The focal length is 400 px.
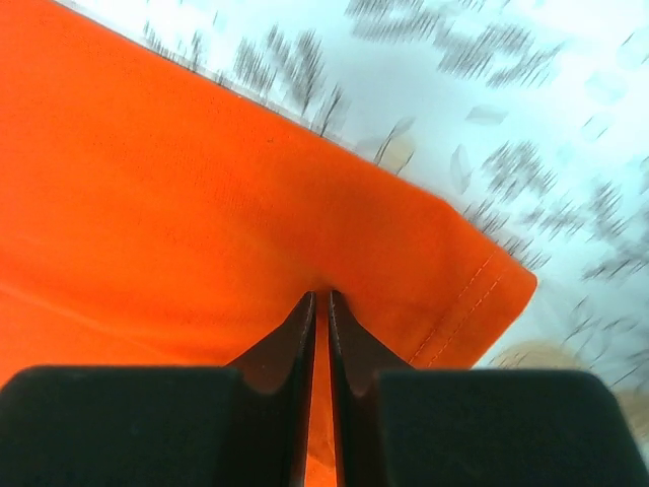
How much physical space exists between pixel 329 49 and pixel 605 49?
81 millimetres

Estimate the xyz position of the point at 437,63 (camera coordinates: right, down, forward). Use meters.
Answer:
(0.034, -0.056, 0.121)

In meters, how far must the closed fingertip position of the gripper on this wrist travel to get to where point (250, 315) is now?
0.029

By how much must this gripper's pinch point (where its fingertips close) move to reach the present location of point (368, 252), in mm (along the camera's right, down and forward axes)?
(17, -18, -6)

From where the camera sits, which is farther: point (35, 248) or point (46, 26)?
point (35, 248)

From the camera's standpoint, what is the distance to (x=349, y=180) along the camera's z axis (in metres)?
0.135

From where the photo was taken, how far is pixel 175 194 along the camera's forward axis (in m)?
0.141

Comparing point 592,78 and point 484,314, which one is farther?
point 484,314

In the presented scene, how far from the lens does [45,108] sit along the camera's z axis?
0.134 m

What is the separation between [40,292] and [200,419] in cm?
16.3

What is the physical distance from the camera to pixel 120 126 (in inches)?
5.30

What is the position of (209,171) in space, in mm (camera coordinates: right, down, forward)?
(-40, -26, 138)

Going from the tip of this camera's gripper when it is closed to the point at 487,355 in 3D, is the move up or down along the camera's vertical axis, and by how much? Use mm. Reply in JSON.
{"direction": "down", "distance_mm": 23}

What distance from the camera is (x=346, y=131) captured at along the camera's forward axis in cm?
13.1

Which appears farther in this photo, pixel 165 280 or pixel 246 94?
pixel 165 280

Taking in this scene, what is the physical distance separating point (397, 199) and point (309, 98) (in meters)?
0.044

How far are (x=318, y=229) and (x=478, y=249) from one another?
0.185 feet

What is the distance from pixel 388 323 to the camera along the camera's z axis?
0.496ft

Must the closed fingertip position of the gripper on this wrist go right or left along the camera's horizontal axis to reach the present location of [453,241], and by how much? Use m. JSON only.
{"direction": "right", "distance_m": 0.047}

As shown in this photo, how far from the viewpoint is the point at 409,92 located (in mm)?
125

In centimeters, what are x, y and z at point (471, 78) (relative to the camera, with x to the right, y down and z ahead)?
(4.5, -5.2, 12.1)

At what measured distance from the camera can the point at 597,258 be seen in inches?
5.41

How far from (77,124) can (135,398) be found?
0.443ft

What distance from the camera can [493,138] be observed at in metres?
0.127

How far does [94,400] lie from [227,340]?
0.131 m
